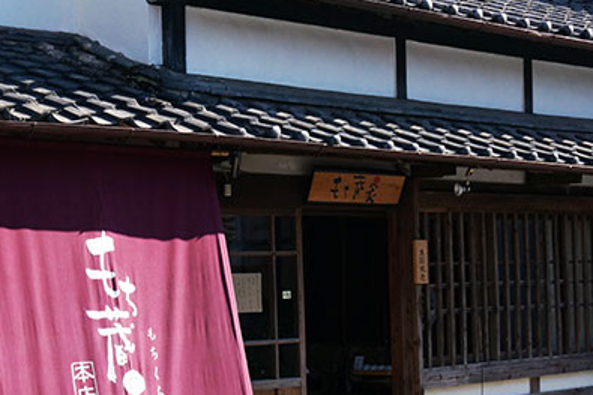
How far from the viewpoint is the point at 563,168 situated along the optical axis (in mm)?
11010

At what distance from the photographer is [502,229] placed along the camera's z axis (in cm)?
1218

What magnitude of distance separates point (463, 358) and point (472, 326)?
40 cm

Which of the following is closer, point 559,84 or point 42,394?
point 42,394

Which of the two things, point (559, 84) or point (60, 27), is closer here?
point (60, 27)

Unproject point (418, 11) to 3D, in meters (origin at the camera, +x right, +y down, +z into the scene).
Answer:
(1.18, -1.82, 10.55)

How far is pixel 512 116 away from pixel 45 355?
22.0 feet

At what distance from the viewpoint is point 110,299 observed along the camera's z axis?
776 cm

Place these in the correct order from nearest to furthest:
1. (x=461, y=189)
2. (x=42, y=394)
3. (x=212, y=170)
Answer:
(x=42, y=394) → (x=212, y=170) → (x=461, y=189)

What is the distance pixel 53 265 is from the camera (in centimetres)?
753

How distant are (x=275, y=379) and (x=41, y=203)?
3.47 metres

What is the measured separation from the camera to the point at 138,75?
354 inches

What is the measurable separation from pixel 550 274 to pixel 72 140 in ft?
22.3

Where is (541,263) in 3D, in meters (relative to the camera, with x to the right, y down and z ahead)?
(2.87, 0.78, 12.57)

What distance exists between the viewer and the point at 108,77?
881 cm

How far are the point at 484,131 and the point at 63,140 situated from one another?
16.3 feet

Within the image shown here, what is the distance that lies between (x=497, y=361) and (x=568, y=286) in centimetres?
157

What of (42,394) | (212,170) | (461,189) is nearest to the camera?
(42,394)

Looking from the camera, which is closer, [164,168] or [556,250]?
[164,168]

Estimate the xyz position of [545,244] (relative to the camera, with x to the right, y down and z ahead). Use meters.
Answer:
(2.92, 0.55, 12.59)

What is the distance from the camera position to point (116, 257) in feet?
25.8

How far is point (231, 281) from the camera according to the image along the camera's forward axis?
9.14 metres

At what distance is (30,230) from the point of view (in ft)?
24.5
